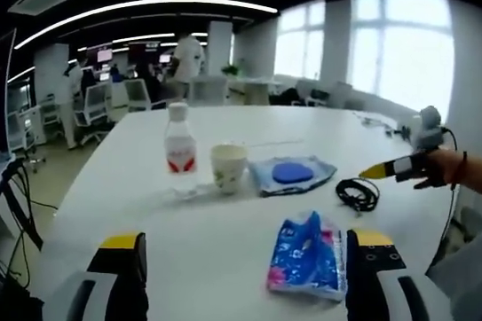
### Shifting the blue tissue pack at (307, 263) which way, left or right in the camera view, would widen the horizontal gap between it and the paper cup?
right

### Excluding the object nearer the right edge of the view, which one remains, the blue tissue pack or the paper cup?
the paper cup

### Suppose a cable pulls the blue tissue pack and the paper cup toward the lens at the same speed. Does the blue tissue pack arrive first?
yes

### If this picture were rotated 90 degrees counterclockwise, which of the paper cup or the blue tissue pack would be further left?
the paper cup

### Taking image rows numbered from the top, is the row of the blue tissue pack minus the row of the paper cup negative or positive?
positive

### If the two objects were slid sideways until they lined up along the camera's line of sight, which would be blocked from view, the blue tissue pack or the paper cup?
the paper cup

